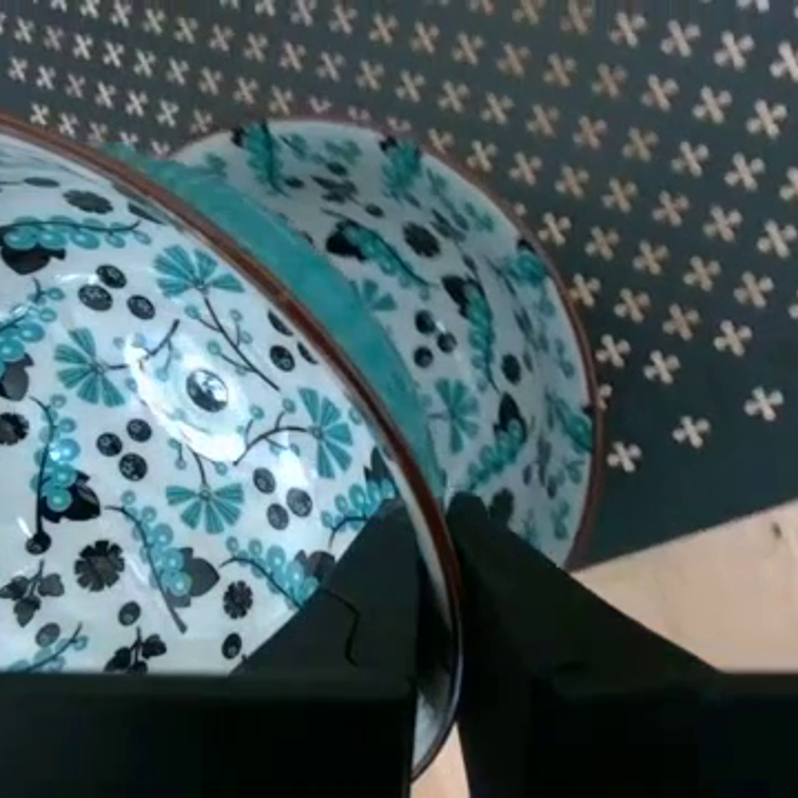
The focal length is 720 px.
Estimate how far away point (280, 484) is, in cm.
13.8
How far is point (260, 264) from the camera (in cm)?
7.9
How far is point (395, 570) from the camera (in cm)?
7.9
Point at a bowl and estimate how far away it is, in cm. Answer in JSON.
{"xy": [415, 198], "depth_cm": 13.4}
